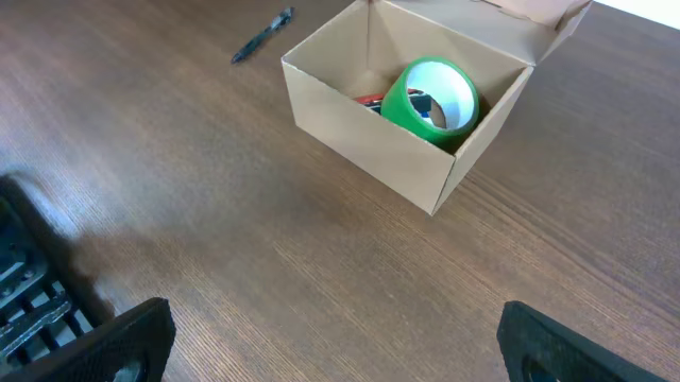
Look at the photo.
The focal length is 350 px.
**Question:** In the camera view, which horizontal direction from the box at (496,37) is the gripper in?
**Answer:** Left

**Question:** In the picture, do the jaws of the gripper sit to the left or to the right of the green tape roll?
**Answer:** Left

